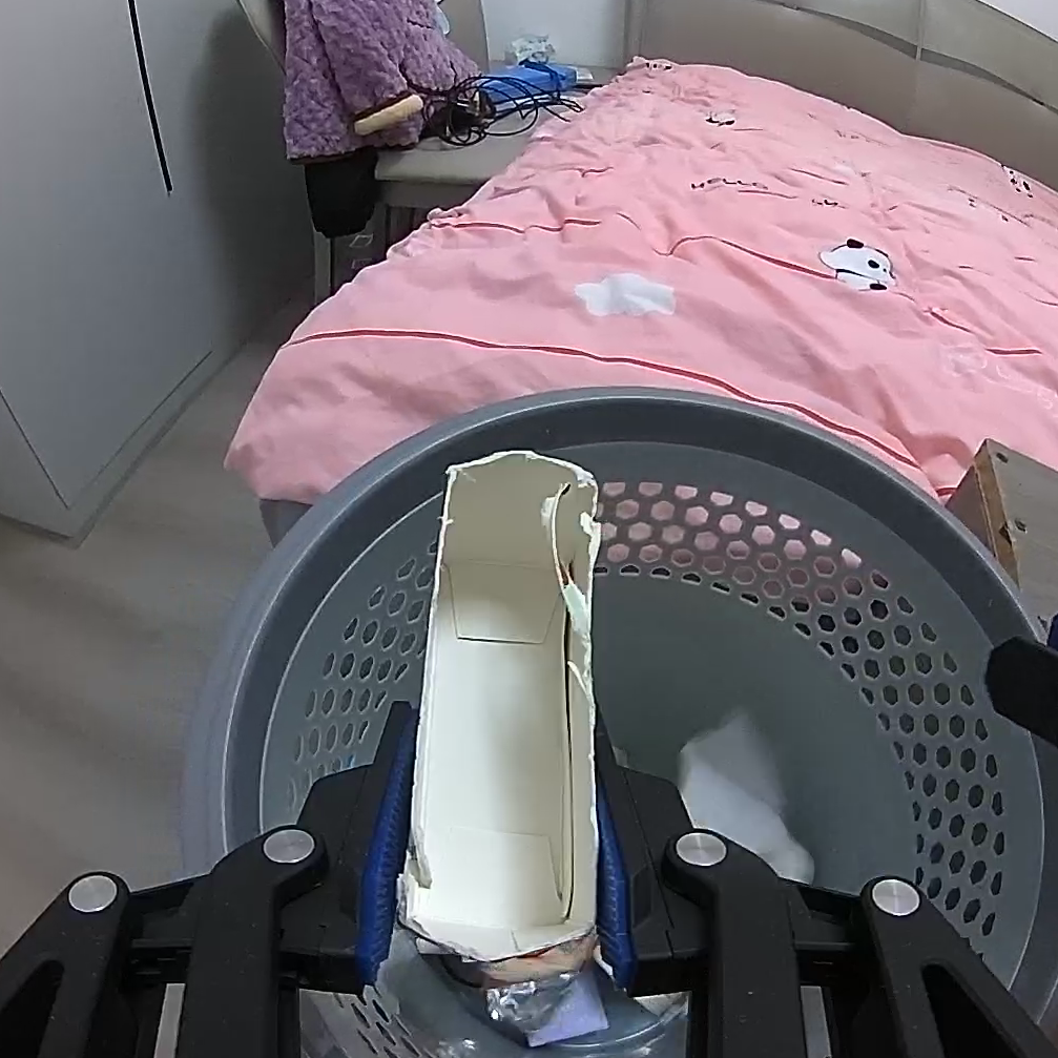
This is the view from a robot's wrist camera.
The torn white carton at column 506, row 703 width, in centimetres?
2.7 centimetres
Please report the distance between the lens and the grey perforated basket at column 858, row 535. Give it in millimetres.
216 millimetres
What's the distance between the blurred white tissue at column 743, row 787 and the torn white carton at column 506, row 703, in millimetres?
229 millimetres
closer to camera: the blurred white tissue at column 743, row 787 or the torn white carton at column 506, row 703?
The torn white carton
